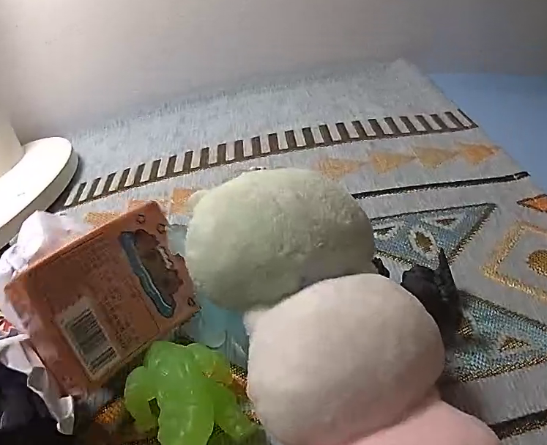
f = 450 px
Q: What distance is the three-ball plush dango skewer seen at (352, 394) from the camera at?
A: 8.9cm
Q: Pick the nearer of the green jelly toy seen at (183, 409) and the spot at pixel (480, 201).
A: the green jelly toy seen at (183, 409)
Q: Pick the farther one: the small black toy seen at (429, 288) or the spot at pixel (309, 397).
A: the small black toy seen at (429, 288)
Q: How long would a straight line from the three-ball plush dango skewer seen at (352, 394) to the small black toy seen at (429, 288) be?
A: 5.8cm
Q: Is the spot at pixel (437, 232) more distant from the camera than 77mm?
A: yes
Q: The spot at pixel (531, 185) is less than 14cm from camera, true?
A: no
